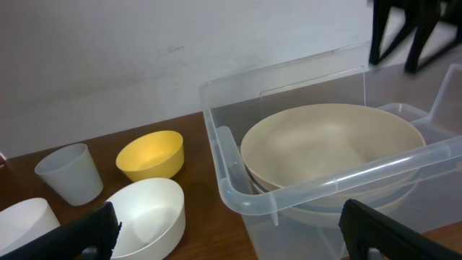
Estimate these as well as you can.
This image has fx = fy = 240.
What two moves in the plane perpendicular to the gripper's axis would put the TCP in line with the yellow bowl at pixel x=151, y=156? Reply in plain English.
Shift 15.3 centimeters to the left and 16.9 centimeters down.
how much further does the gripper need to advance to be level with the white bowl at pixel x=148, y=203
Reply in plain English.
18.7 centimeters forward.
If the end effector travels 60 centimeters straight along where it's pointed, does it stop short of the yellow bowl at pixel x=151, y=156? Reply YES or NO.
NO.
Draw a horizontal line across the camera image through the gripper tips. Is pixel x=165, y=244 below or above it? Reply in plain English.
Pixel x=165, y=244 appears below the gripper tips in the camera image.
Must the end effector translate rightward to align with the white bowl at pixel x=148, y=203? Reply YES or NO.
NO.
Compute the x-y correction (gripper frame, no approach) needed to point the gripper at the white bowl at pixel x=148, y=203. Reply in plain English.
To line the gripper up with the white bowl at pixel x=148, y=203 in its own frame, it should move 12.1 centimeters to the left and 17.2 centimeters down.
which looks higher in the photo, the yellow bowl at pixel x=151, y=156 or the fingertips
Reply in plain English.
In the photo, the yellow bowl at pixel x=151, y=156 appears higher than the fingertips.
